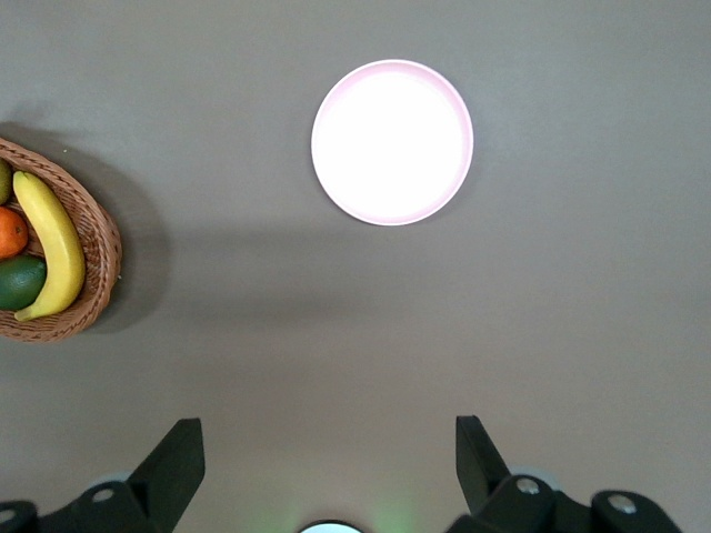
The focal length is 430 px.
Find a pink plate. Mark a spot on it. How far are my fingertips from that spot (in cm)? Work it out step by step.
Where the fingertips would meet: pixel (329, 424), depth: about 16.4 cm
Pink plate: pixel (392, 142), depth: about 53.8 cm
Ahead = object depth - fingertip depth = 53.8 - 16.4 = 37.4 cm
Right of the fingertips: about 5.4 cm
Down from the fingertips: about -21.7 cm
Total distance = sqrt(ahead^2 + right^2 + down^2) = sqrt(37.4^2 + 5.4^2 + (-21.7)^2) = 43.6 cm
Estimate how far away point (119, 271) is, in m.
0.587
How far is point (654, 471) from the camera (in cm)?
63.4
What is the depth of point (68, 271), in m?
0.549
